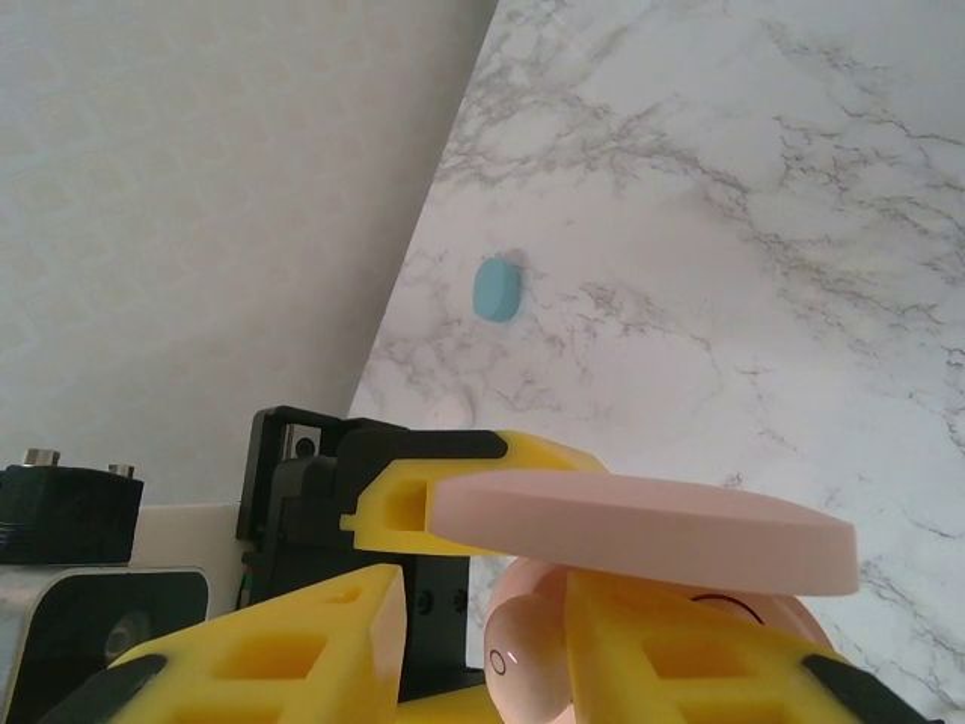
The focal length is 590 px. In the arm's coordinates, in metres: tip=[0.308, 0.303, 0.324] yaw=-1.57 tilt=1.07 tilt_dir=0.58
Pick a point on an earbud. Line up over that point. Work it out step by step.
Earbud: at (528, 674)
Where the gripper would land: (564, 585)
Gap right in the picture ≈ -0.007 m
Gap up in the picture ≈ -0.015 m
Picture right, in the arm's axes = (cos(yaw), sin(yaw)) = (cos(-1.57), sin(-1.57)) = (0.001, -1.000)
Picture up, in the arm's axes = (-sin(yaw), cos(yaw)) = (1.000, 0.001)
Move = gap right * picture right + gap up * picture up = -0.007 * (0.001, -1.000) + (-0.015) * (1.000, 0.001) = (-0.015, 0.007) m
New position = tip + move = (0.308, 0.303) + (-0.015, 0.007) = (0.293, 0.310) m
Length of the move = sqrt((-0.015)^2 + 0.007^2) = 0.017 m
Lined up before moving (within 0.02 m)? 0.017 < 0.02, so yes
